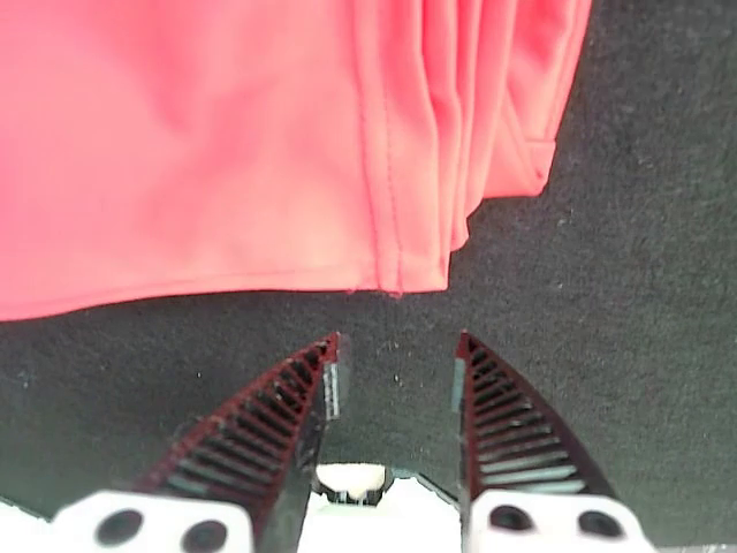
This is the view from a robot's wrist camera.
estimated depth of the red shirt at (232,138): 14.7 centimeters.
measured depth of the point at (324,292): 18.2 centimeters.
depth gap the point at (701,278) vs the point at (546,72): 4.2 centimeters.
